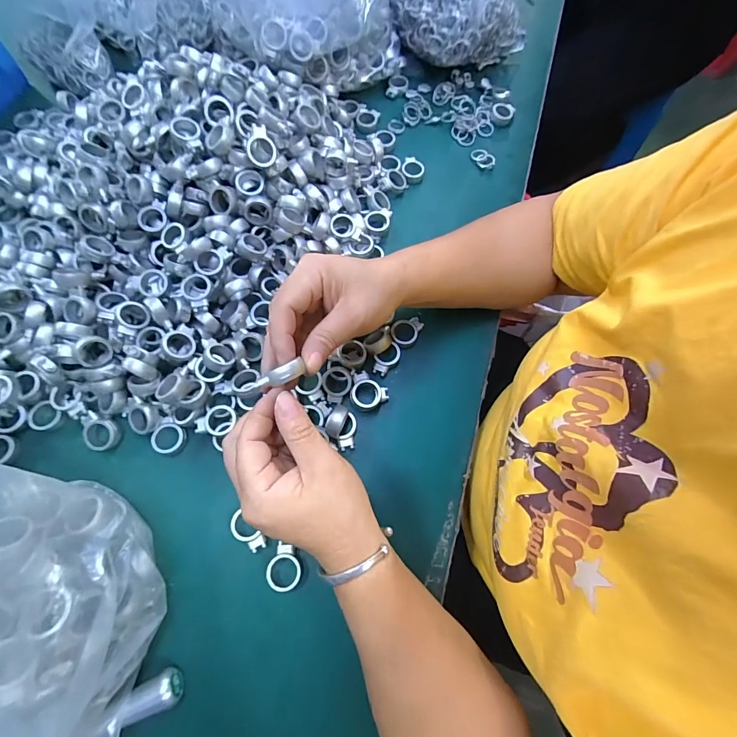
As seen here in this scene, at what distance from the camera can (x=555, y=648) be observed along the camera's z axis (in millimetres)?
182

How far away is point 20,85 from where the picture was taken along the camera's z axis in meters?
0.444

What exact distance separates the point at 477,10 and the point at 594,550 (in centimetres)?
51.7

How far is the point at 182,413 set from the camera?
312 mm

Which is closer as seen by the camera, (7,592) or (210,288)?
(7,592)

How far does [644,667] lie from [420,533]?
17.3cm

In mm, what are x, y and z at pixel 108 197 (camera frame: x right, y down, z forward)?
(-240, -158, 342)

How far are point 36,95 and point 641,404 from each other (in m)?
0.713

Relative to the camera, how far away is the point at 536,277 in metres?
0.324

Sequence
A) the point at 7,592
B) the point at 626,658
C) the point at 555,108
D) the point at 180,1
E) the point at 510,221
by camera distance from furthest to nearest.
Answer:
the point at 555,108
the point at 180,1
the point at 510,221
the point at 7,592
the point at 626,658

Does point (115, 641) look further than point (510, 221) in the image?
No

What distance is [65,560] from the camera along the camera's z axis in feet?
0.727

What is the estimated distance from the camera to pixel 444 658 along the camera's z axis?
0.220m

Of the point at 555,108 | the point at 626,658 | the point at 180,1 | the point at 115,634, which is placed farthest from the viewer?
the point at 555,108

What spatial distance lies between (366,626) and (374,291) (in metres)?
0.214

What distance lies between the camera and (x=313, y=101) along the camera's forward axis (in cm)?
37.3

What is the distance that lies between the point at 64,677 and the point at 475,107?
24.46 inches

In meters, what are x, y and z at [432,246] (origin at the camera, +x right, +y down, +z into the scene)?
(0.052, -0.101, 0.304)

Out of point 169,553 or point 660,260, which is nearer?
point 660,260

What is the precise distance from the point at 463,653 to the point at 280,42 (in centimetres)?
54.4

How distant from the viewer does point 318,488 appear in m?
0.216

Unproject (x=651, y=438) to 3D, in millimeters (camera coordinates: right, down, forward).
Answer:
(148, 36, 194)

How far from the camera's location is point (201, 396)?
31.2 centimetres
